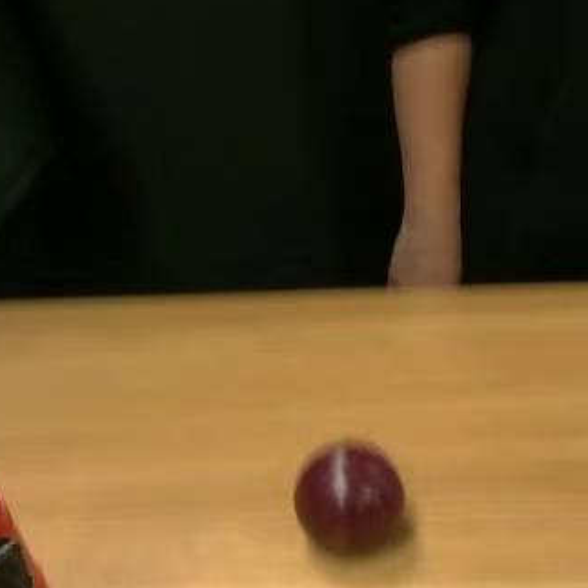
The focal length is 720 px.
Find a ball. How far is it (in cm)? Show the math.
Position in the image: (350, 494)
Endpoints: (300, 525), (399, 475)
Size in the image = √((399 - 300)² + (525 - 475)²) = 111 px
Real size ≈ 5.2 cm
Distance from the camera = focal length · real size / size in the image = 720 · 5.2 / 111 = 33.7 cm
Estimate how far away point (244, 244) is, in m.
0.695
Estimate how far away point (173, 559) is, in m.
0.342
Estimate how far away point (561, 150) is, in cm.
63.1
